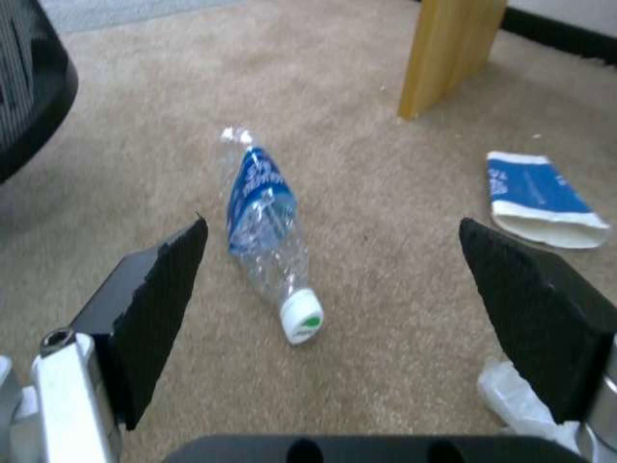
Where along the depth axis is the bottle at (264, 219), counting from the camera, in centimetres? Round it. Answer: 27
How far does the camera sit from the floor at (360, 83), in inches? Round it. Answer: 23
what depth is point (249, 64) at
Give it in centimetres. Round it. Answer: 58
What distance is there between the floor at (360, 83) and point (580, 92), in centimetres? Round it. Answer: 48
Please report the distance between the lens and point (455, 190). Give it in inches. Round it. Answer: 16
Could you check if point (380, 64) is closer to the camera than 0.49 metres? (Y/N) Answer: N
